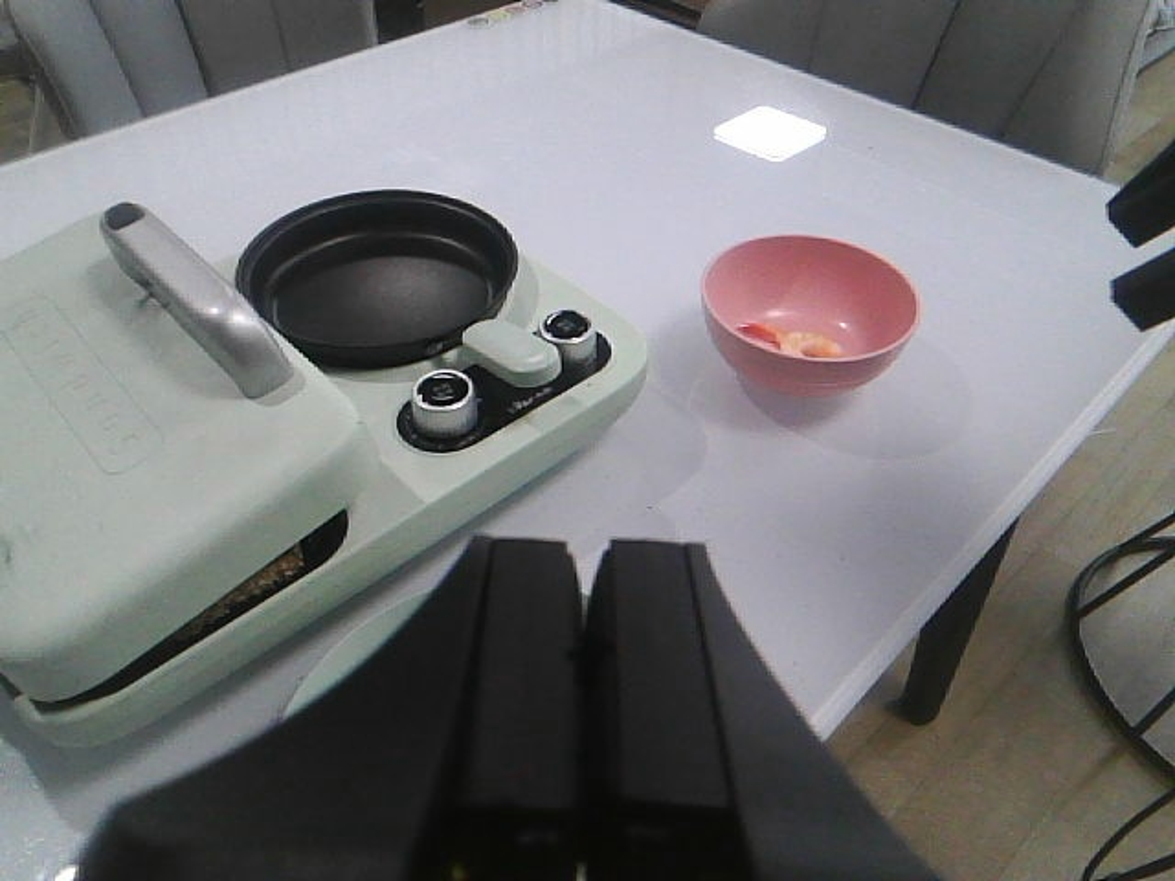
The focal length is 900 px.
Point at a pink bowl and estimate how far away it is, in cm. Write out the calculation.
Pixel: (784, 283)
Edge pixels: (705, 315), (917, 315)
Size in the image = 917 − 705 = 212 px
Real size ≈ 13.3 cm
Distance = focal length × real size / size in the image = 900 × 13.3 / 212 = 56.5 cm
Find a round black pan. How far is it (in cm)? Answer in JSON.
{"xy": [373, 279], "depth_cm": 57.7}
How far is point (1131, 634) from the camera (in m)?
1.375
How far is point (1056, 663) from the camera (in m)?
1.345
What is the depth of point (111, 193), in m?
0.757
